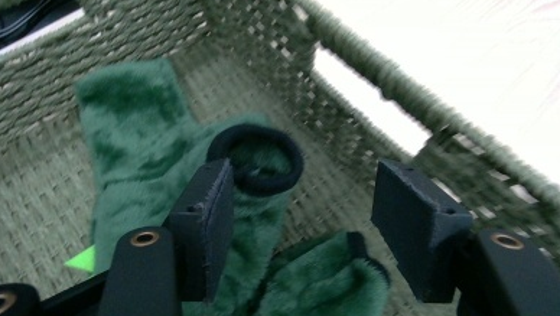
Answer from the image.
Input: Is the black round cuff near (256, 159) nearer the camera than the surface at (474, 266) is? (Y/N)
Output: N
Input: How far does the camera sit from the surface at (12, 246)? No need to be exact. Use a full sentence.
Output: The depth of the surface at (12, 246) is 0.22 meters.
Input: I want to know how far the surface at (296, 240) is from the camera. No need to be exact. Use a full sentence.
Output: The depth of the surface at (296, 240) is 0.22 meters.
